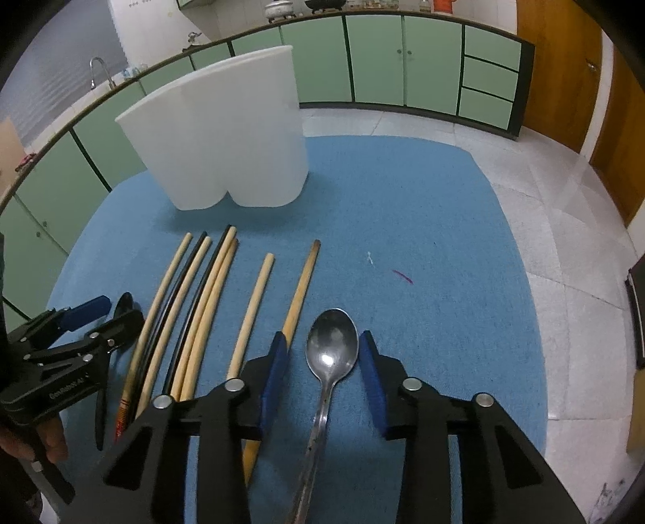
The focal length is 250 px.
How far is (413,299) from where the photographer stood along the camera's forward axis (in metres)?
0.134

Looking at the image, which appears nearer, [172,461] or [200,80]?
[172,461]

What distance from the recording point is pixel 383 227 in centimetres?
16.6

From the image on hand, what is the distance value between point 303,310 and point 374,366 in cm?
5.8

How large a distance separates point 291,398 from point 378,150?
8.93 inches

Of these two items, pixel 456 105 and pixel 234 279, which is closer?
pixel 234 279

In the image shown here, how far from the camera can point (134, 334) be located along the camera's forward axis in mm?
140

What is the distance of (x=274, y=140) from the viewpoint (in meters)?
0.144

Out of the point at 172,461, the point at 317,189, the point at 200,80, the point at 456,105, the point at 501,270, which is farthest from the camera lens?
the point at 456,105

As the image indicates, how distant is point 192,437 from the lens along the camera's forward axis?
0.334 ft

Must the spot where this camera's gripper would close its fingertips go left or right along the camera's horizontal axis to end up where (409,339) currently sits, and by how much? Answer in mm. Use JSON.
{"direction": "right", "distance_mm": 44}

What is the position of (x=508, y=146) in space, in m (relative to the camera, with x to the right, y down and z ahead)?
(1.178, -0.807, 1.080)

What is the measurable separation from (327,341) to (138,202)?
308 mm

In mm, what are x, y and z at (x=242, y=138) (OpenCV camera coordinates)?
(-50, -86, 134)

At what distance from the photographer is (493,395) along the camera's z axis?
96 millimetres

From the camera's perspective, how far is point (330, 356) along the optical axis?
0.117 metres

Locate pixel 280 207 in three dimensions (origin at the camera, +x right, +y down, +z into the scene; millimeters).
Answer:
(-34, -53, 191)

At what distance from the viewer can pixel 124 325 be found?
13.1 cm

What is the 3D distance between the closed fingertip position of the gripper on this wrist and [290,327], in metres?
0.020

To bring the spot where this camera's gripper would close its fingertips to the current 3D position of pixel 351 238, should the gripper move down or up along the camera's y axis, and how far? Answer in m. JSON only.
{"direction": "up", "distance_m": 0.061}

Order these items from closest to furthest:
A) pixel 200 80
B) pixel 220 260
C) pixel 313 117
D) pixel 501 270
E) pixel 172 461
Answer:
pixel 172 461 → pixel 200 80 → pixel 501 270 → pixel 220 260 → pixel 313 117

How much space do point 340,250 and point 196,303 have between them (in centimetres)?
10.1

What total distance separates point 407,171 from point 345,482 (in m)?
0.229

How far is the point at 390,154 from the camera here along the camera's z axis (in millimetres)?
216

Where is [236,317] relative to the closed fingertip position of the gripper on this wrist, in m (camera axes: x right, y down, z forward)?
(-0.054, -0.010, 0.014)

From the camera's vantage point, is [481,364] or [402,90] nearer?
[481,364]

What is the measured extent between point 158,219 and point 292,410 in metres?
0.231
